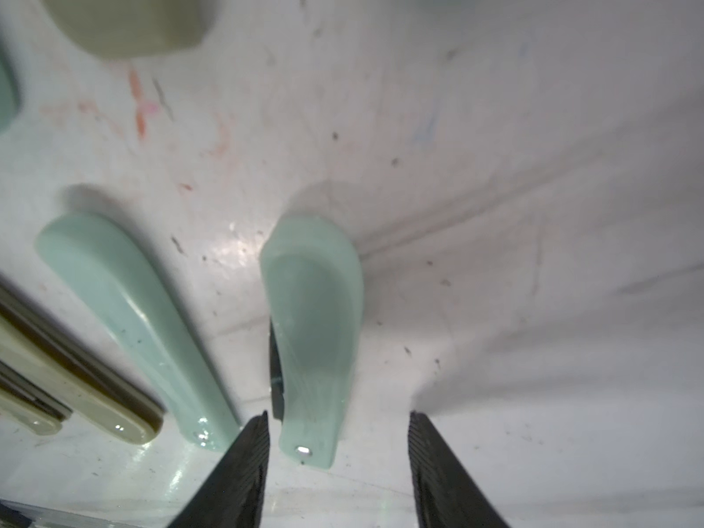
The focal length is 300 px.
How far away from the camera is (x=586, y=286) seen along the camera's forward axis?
64 millimetres

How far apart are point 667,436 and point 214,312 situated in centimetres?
13.3

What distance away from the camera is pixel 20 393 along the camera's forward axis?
12.1 cm

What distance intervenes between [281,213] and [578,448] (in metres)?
0.11

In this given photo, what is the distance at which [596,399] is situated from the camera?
0.08 m

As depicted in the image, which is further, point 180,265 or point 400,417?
point 400,417

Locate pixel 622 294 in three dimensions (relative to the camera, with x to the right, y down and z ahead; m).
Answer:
(0.056, 0.006, 0.065)

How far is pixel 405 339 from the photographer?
0.08m

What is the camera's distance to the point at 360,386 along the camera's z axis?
94 mm

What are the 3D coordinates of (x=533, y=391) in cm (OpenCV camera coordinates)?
(5.0, 3.3, 8.5)

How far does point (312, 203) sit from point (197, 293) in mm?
44

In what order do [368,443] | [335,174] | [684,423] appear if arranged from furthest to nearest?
1. [368,443]
2. [684,423]
3. [335,174]

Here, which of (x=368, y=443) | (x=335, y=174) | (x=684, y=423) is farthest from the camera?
(x=368, y=443)

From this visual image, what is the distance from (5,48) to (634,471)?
19.0 centimetres

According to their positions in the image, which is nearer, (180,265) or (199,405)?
(180,265)

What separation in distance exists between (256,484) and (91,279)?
0.217 ft

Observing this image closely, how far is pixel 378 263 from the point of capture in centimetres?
6.7

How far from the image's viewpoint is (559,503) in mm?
121

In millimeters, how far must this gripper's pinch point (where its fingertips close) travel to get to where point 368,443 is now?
26

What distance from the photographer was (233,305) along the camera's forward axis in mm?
81

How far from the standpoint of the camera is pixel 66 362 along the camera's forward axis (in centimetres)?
9.8

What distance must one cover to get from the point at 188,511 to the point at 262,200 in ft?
0.20

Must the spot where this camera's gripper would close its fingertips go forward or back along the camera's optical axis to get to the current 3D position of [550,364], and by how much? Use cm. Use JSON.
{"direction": "back", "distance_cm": 1.7}

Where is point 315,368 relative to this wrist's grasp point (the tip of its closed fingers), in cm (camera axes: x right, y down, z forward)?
(-0.5, -2.4, -1.5)

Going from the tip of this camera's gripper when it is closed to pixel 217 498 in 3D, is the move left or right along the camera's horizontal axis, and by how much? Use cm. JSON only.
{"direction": "left", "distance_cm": 2.4}

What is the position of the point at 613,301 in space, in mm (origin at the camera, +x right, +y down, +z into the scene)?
(55, 7, 66)
